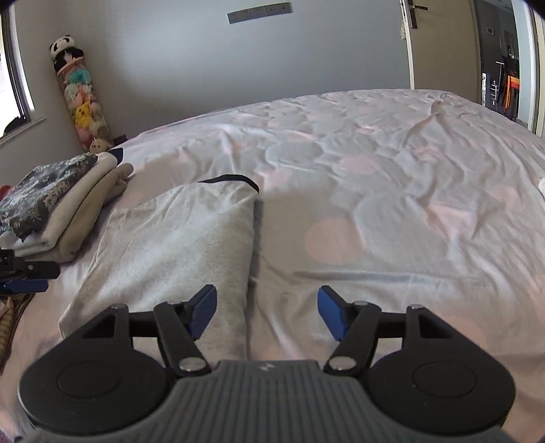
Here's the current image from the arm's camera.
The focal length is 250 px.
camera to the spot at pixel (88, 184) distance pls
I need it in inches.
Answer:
About 16.2 in
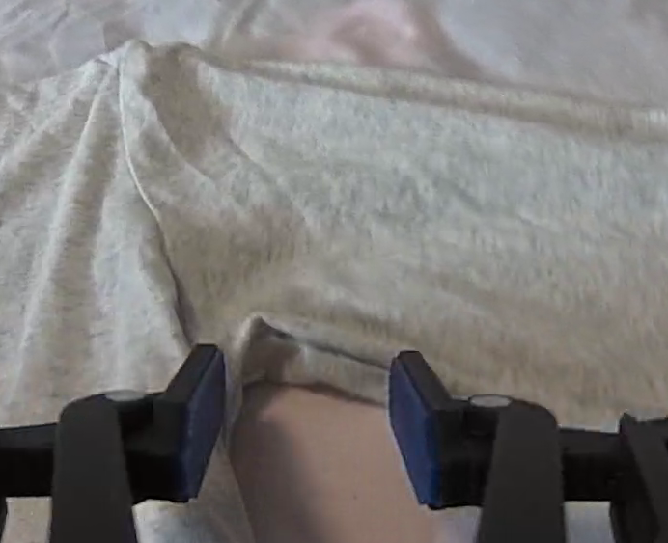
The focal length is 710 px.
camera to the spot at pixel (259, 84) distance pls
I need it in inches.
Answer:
About 10.1 in
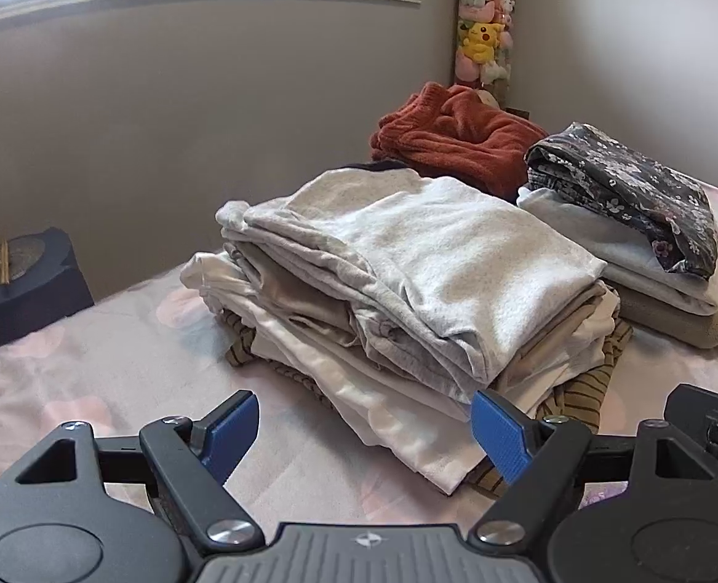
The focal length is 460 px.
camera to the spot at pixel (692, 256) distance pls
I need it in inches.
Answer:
About 13.0 in
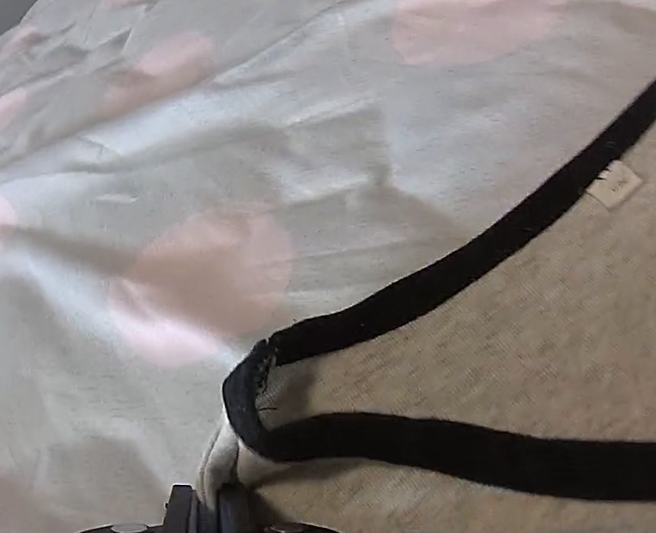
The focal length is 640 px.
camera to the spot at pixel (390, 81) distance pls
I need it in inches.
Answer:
About 8.8 in
